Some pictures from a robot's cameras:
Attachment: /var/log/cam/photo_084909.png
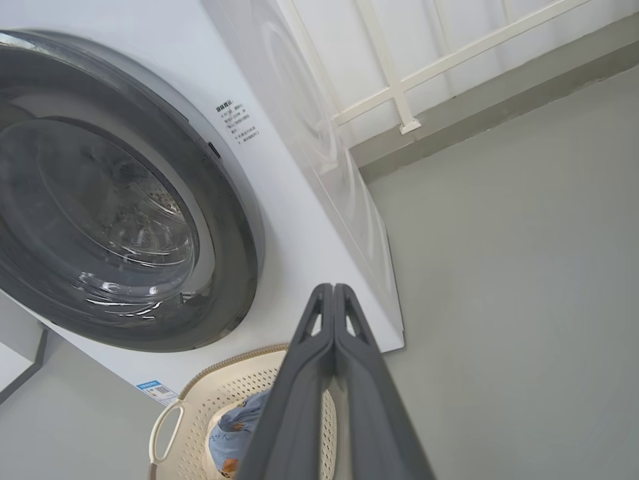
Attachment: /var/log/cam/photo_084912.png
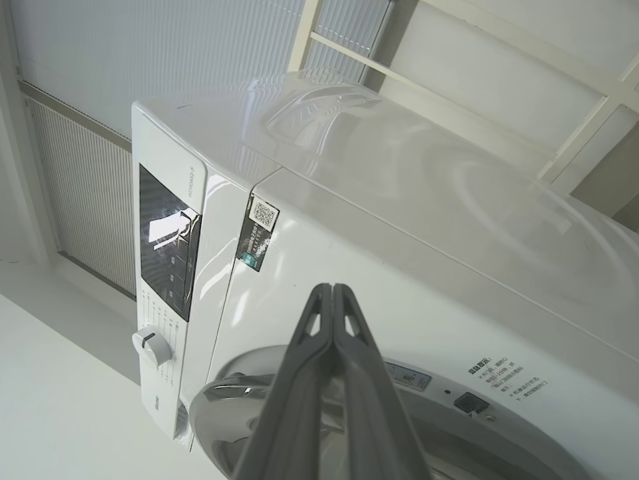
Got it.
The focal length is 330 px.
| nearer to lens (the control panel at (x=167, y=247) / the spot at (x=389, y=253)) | spot at (x=389, y=253) |
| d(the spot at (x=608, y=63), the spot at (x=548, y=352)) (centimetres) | 93.9 |
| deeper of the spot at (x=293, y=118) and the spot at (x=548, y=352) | spot at (x=293, y=118) |
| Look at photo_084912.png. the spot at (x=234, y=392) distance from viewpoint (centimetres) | 30.7 |
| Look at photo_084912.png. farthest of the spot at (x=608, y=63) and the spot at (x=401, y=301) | spot at (x=608, y=63) |
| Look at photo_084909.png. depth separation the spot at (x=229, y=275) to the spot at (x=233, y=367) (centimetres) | 16.3 |
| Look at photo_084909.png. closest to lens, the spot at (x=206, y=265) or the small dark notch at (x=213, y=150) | small dark notch at (x=213, y=150) |
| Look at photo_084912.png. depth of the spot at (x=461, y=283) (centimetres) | 23.4 |
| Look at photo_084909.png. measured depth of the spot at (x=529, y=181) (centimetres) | 76.7 |
